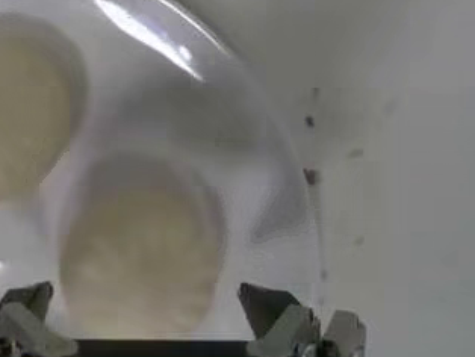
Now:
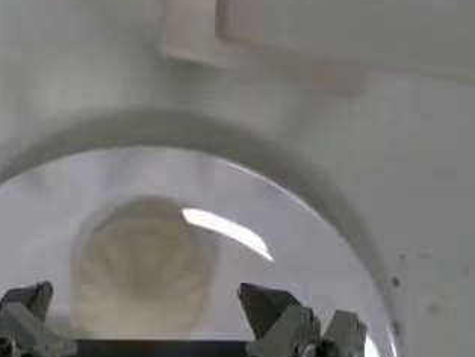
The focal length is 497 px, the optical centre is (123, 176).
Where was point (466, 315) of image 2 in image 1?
[397, 156]
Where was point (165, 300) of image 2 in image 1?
[26, 145]
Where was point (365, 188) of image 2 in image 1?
[266, 7]
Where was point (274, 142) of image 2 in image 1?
out of view
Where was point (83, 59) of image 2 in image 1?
out of view
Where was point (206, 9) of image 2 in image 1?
out of view
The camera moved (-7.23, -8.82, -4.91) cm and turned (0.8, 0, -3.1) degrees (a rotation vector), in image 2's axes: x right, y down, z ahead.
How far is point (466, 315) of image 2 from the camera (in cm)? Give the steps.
Same point in image 1: (397, 156)
Lens distortion: small
With the camera's turn undone = (397, 156) rotated by (-0.8, 0, 3.1) degrees = (397, 178)
Shift in y = 178 - 315 = -137 px
Pixels from centre = 178 - 176 = 2 px
Depth = (focal length × move down - pixels from centre × move ahead) / shift = (497 × (-8.82) - 2 × (-4.91)) / (-137) = (-4383.54 - (-9.82)) / (-137) = -4373.72 / (-137) = 31.9 cm
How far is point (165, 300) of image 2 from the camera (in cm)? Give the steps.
Same point in image 1: (26, 145)
Lens distortion: small
With the camera's turn undone = (26, 145) rotated by (-0.8, 0, 3.1) degrees = (28, 147)
Shift in y = 147 - 300 = -153 px
Pixels from centre = 147 - 176 = -29 px
Depth = (focal length × move down - pixels from centre × move ahead) / shift = (497 × (-8.82) - (-29) × (-4.91)) / (-153) = (-4383.54 - 142.39) / (-153) = -4525.93 / (-153) = 29.6 cm
